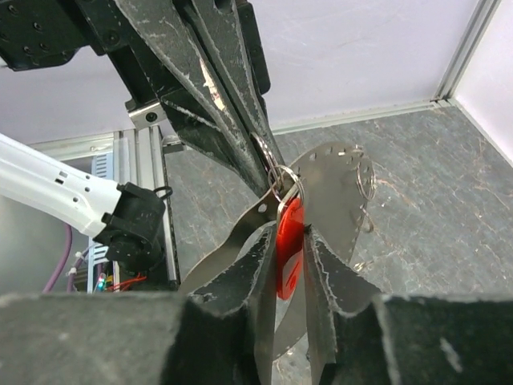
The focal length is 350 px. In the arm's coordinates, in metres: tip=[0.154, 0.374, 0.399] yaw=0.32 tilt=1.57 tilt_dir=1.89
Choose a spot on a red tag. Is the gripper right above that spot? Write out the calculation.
Red tag: at (289, 228)
Going straight down, the gripper lands at: (290, 232)
Error right in the image ≈ -0.001 m
Error up in the image ≈ -0.008 m
Image right, in the arm's axes = (cos(yaw), sin(yaw)) = (cos(0.32), sin(0.32)) = (0.949, 0.315)
Image up, in the arm's axes = (-sin(yaw), cos(yaw)) = (-0.315, 0.949)
Move = error right * image right + error up * image up = -0.001 * (0.949, 0.315) + (-0.008) * (-0.315, 0.949) = (0.002, -0.008) m
Target = tip + move = (0.154, 0.374) + (0.002, -0.008) = (0.156, 0.366) m
Length of the move = sqrt(0.002^2 + (-0.008)^2) = 0.008 m
Lined up (within 0.02 m)? 0.008 < 0.02, so yes
